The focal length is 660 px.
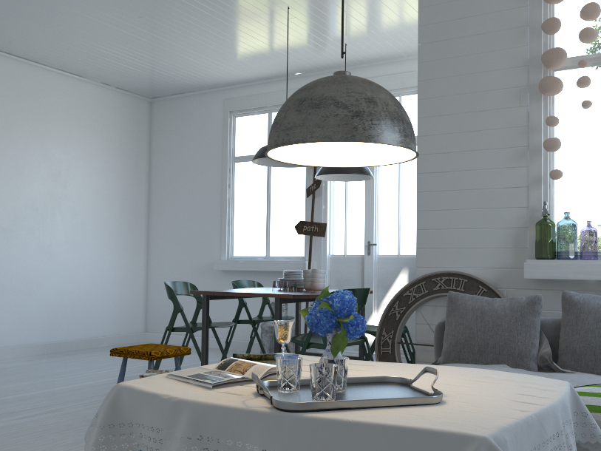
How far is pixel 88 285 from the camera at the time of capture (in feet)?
29.4

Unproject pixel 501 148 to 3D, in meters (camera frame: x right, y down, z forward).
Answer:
(1.49, -0.57, 4.87)

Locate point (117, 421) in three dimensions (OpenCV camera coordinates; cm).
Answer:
(-66, 70, 235)

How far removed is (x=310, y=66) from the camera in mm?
8324

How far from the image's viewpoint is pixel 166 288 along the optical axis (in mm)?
6123

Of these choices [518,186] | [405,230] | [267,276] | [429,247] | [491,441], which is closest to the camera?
[491,441]

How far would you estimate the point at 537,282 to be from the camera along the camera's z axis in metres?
4.67

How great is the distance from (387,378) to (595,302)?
7.18 ft

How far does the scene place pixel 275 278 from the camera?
867 centimetres

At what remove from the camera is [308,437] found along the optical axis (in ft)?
6.30

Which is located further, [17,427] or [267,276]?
[267,276]

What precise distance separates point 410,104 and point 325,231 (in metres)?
1.84

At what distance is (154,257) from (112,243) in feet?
2.38

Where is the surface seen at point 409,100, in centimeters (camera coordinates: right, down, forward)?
(130, -149, 789)

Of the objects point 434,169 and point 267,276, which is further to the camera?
point 267,276

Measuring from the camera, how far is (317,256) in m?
8.33

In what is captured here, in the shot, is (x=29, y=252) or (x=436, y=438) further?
(x=29, y=252)

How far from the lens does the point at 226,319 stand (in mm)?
9052

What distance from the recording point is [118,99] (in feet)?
31.2

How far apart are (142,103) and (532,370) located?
7538mm

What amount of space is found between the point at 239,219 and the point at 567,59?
531cm

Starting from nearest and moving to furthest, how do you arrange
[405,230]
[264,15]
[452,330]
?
[452,330] → [264,15] → [405,230]

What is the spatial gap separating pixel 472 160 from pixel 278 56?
3689 mm
